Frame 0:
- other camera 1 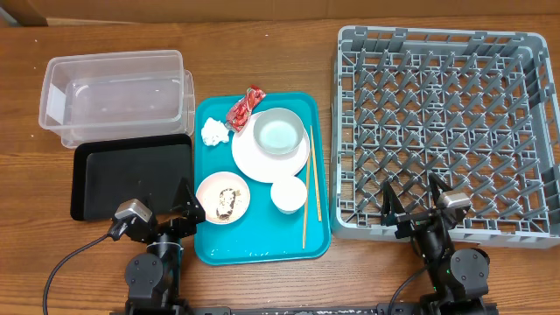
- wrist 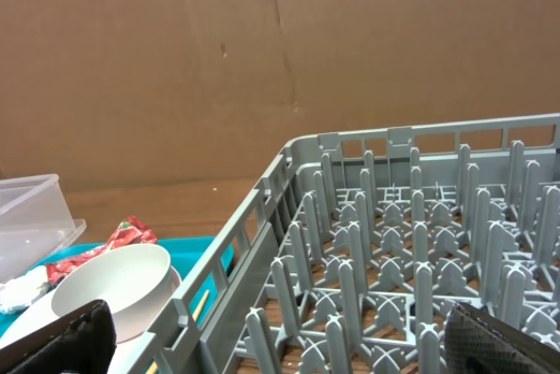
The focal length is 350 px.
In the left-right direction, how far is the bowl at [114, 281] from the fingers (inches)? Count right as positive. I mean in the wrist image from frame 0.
-7.6

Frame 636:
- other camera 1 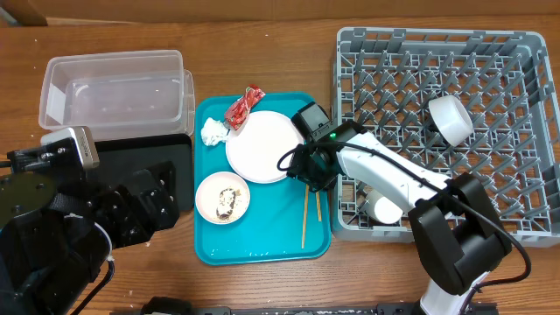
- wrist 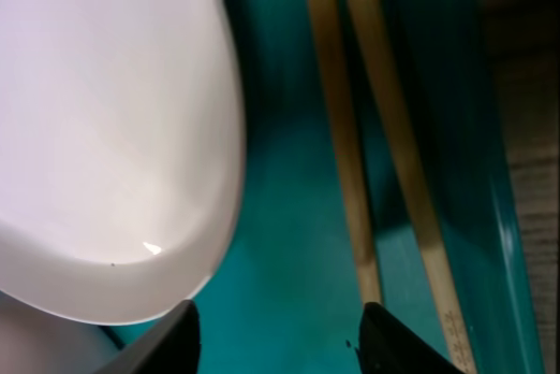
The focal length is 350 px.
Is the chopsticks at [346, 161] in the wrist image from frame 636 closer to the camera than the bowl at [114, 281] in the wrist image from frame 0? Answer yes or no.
yes

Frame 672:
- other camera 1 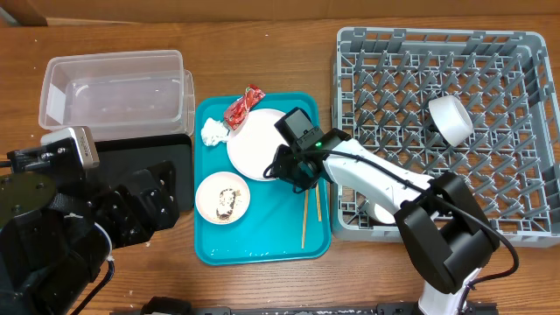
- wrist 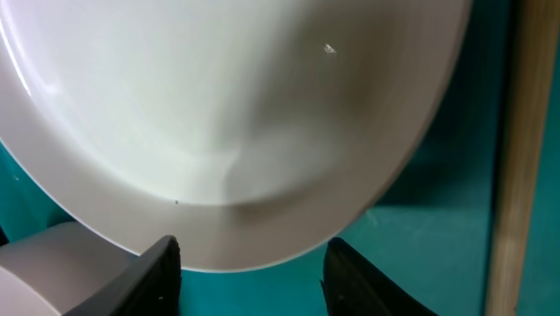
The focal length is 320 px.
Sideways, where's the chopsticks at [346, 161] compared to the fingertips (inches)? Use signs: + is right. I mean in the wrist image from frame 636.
+0.8

